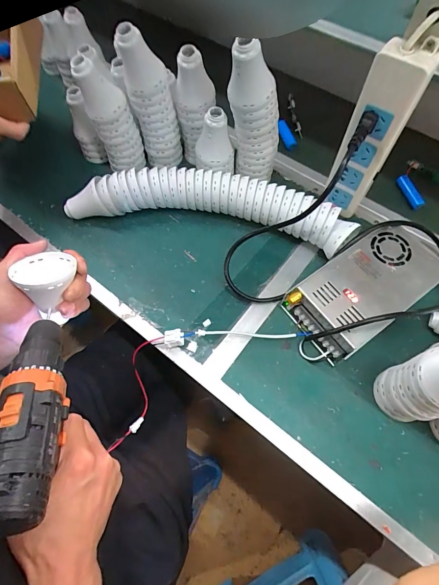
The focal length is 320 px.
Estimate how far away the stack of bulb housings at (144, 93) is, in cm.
56.3
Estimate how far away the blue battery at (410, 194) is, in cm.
56.7
